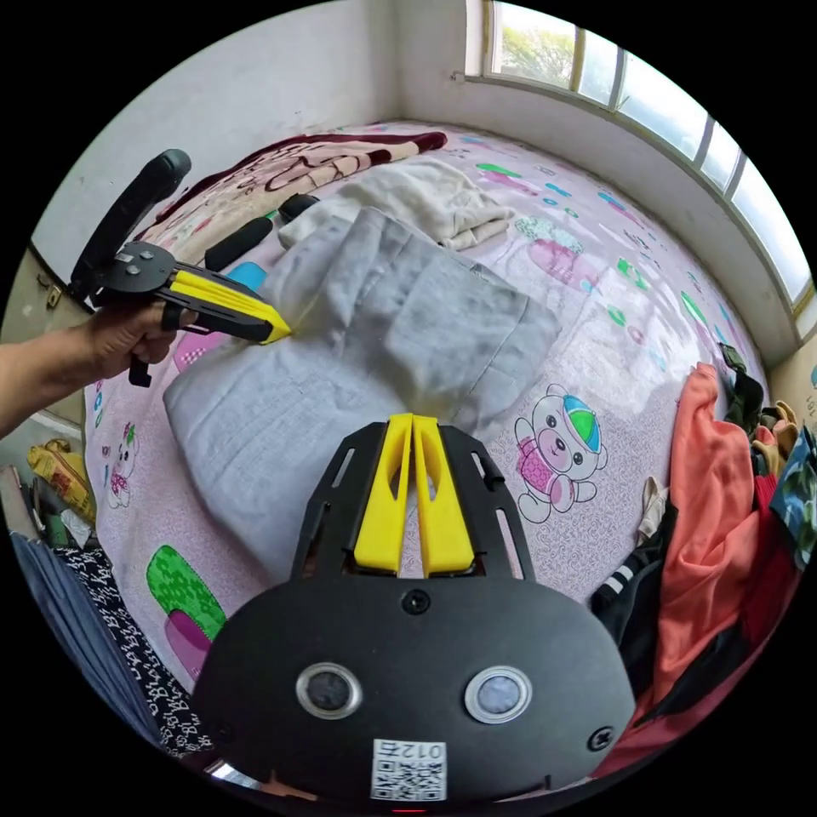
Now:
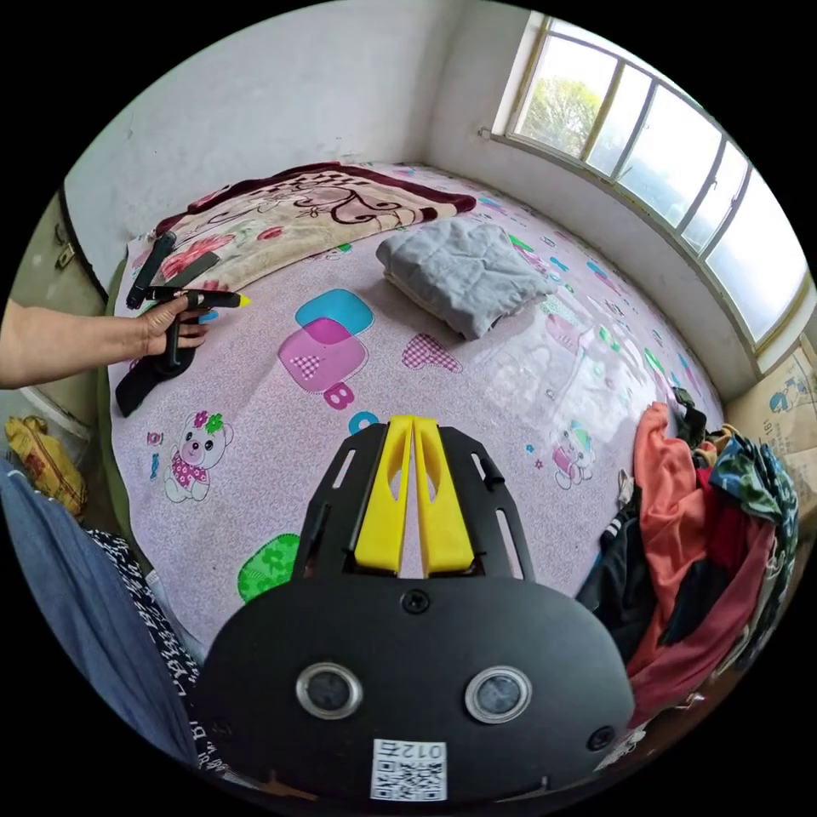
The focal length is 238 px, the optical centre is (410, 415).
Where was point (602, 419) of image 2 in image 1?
[623, 389]
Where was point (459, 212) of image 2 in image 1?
[423, 150]
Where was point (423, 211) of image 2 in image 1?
[371, 155]
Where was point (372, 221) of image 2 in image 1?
[302, 179]
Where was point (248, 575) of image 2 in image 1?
[154, 578]
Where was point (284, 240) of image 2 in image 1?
[209, 228]
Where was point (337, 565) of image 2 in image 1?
on the gripper
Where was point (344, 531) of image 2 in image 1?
on the gripper
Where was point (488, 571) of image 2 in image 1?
on the gripper
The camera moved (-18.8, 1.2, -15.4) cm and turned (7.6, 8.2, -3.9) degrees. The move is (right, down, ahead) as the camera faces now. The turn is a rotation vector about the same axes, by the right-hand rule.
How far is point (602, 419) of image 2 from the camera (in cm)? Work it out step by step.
Same point in image 1: (623, 389)
Lens distortion: too large to triangulate
Depth ~ 45.4 cm
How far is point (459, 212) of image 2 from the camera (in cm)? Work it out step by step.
Same point in image 1: (423, 150)
Lens distortion: too large to triangulate
Depth ~ 81.8 cm
